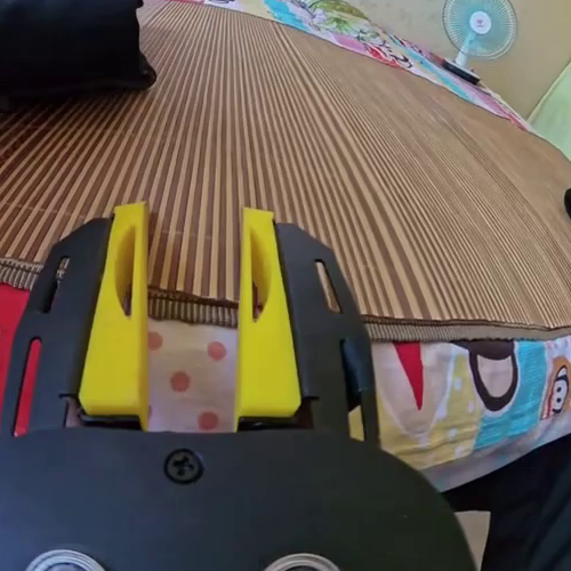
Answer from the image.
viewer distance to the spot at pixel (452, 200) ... 15.7 in
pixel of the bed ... (284, 136)
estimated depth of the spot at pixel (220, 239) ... 8.4 in
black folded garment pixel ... (40, 33)
